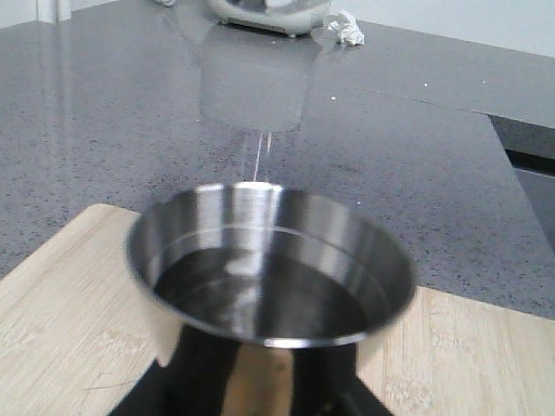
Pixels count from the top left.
- Estimate the camera's range to the jigger at (268, 324). (Unit: m) Round it.
= 0.12
- Gripper aimed at the jigger at (268, 324), within 0.031 m?
= Yep.
